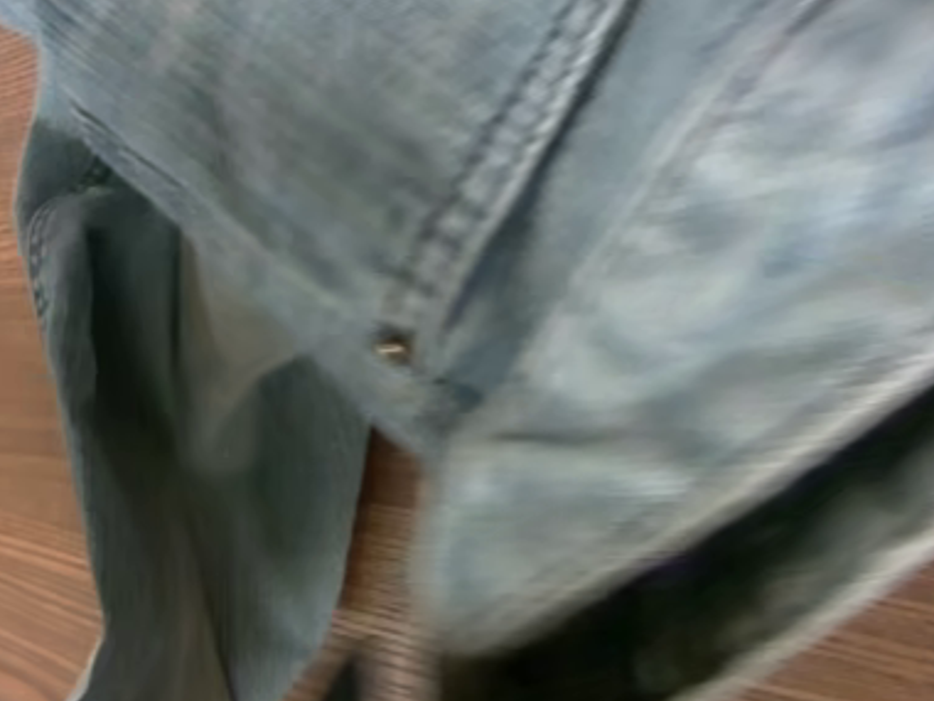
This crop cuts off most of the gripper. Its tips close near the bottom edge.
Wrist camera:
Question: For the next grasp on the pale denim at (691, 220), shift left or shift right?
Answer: Right

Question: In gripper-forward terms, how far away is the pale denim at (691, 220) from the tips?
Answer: Approximately 1.4 in

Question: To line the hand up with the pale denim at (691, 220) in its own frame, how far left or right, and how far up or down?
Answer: 1.3 in to the right; 1.8 in up

